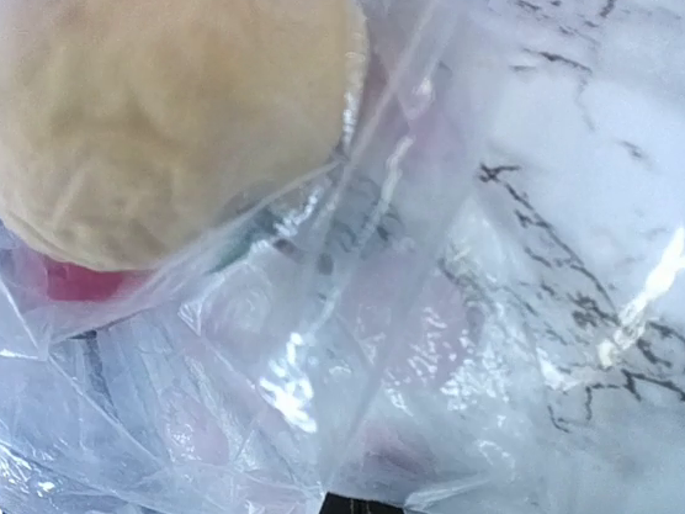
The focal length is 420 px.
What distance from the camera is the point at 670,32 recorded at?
35mm

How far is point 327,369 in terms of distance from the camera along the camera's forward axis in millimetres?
96

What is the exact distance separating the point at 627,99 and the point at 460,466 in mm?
68

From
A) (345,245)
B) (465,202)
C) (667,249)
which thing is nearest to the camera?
(667,249)

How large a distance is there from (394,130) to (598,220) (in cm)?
3.8

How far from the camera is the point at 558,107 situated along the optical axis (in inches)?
1.96

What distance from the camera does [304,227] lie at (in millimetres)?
89

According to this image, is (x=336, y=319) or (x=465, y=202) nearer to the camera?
(x=465, y=202)

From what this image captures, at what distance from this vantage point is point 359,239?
0.083 metres

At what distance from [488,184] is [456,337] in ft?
0.087

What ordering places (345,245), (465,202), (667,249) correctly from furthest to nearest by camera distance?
(345,245)
(465,202)
(667,249)

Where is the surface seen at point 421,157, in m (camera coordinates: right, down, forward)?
(0.013, -0.017, 0.069)

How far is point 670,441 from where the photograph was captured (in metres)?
0.041

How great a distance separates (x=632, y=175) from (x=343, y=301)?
61mm

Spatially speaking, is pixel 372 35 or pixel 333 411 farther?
pixel 333 411

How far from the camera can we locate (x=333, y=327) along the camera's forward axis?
0.304 ft

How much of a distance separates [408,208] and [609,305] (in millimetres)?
38

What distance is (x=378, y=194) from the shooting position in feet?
0.254

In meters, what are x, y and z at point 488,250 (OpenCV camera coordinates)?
(0.022, -0.001, 0.063)

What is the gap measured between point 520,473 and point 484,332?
26 millimetres

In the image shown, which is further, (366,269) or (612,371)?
(366,269)

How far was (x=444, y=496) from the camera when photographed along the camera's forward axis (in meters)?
0.076

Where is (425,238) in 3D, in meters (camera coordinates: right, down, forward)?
(0.014, -0.003, 0.072)
